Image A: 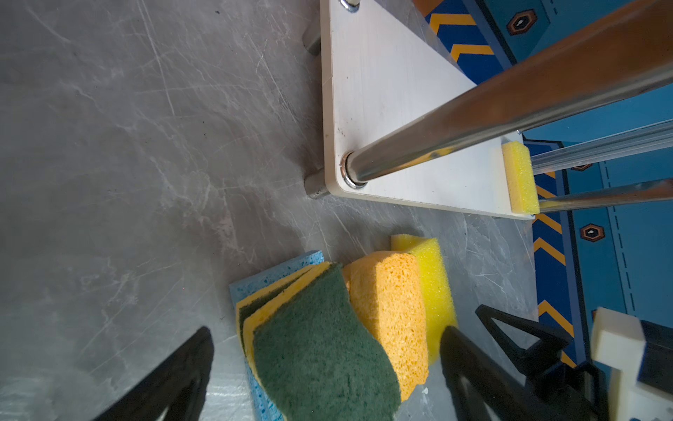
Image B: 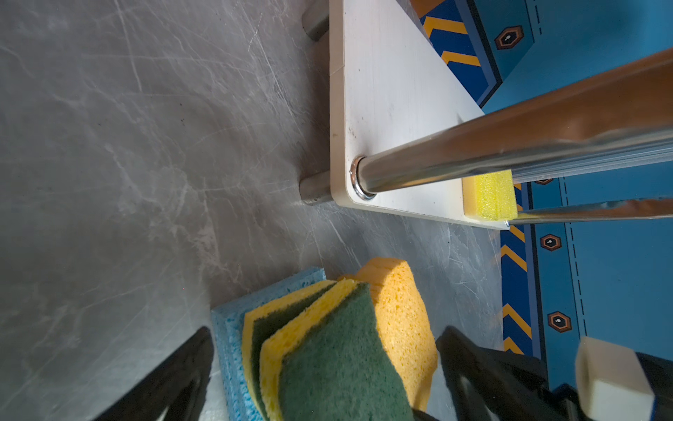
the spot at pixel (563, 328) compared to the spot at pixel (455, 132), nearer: the spot at pixel (455, 132)
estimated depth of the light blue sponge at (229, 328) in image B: 13.2 centimetres
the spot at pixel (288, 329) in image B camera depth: 11.6 centimetres
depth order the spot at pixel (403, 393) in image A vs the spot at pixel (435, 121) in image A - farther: the spot at pixel (403, 393) in image A
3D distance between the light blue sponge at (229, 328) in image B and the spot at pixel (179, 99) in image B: 13.6 centimetres
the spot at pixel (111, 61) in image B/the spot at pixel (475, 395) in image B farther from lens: the spot at pixel (111, 61) in image B
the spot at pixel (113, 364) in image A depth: 14.4 centimetres
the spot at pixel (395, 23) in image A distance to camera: 26.5 centimetres
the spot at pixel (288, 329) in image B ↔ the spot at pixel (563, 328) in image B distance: 81.3 centimetres
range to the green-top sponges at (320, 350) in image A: 13.8 centimetres
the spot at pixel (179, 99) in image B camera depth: 15.2 centimetres
